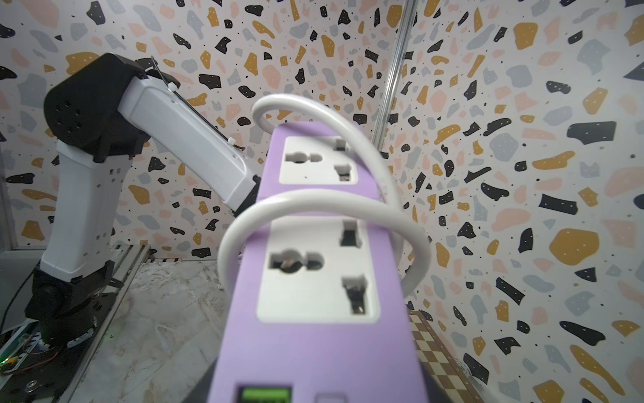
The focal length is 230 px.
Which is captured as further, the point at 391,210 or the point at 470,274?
the point at 470,274

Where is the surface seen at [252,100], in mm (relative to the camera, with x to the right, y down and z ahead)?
(-200, -286, 693)

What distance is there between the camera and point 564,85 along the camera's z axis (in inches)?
16.68

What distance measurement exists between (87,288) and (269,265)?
488mm

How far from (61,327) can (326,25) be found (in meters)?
0.901

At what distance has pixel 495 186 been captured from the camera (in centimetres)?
51.2

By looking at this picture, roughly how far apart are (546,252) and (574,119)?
23.2cm

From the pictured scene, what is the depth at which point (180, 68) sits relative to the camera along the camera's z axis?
0.606 metres

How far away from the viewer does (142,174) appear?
640mm

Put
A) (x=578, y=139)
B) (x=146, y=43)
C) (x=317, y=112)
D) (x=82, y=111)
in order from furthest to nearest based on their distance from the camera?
(x=146, y=43), (x=578, y=139), (x=82, y=111), (x=317, y=112)

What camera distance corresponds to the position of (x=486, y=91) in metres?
0.545

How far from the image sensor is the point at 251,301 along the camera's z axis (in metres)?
0.061

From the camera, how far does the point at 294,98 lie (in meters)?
0.100

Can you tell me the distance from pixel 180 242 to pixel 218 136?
0.588 m

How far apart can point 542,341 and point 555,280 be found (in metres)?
0.112

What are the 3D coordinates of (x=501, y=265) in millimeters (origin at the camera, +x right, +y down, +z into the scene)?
(402, 134, 489)

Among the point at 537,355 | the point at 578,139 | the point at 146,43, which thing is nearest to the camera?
the point at 578,139

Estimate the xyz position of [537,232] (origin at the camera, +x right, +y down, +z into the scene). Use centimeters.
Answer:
(43.2, 5.9, 44.1)

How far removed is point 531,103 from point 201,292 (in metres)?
0.844

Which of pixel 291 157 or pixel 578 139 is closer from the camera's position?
pixel 291 157

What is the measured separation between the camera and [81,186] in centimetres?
29.8

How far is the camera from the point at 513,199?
0.481 metres

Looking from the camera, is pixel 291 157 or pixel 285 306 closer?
pixel 285 306
